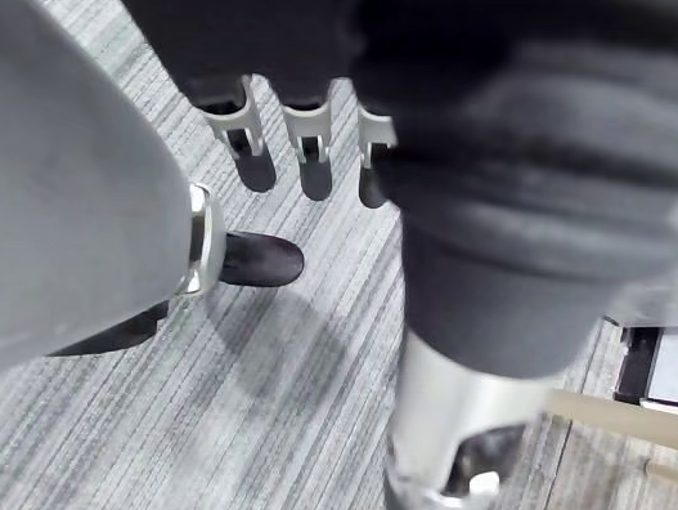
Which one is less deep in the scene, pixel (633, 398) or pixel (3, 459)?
pixel (3, 459)

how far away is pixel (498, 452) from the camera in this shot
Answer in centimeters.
7

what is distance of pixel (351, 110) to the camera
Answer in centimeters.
61

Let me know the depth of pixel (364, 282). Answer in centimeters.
56

